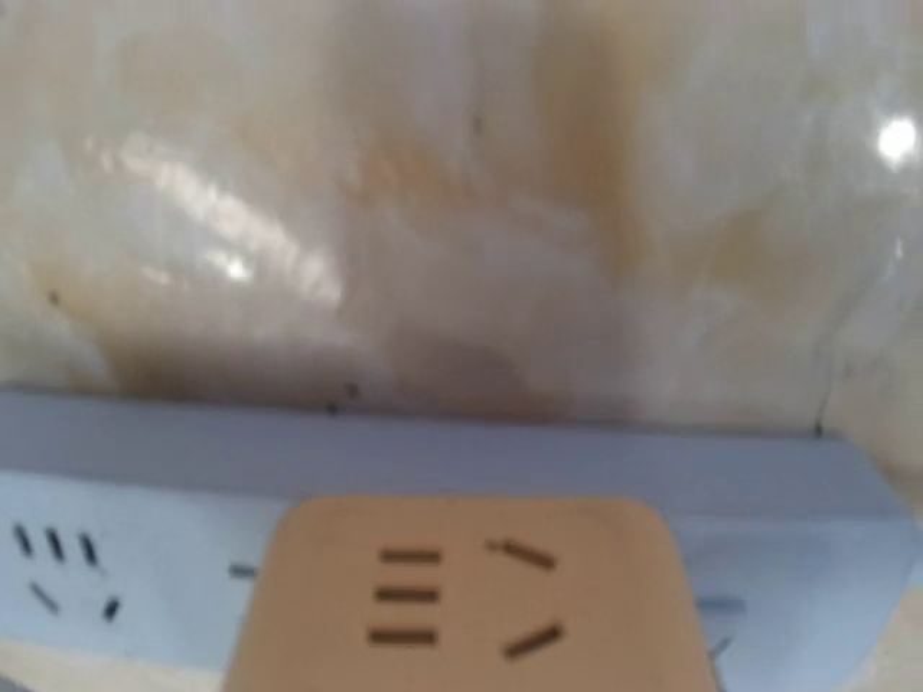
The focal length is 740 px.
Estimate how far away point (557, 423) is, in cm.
12.8
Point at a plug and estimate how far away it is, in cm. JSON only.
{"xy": [447, 594], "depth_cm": 7.9}
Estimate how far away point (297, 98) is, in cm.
10.3
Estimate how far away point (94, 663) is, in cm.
17.1
